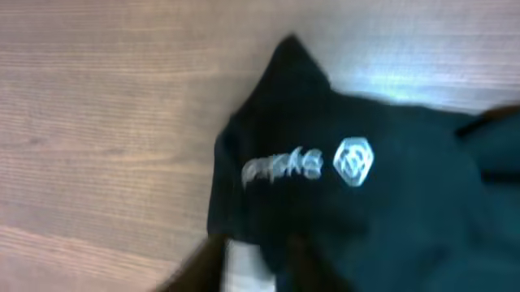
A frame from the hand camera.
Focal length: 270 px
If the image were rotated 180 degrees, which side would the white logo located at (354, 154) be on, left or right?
left
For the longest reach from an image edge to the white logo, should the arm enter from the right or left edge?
left
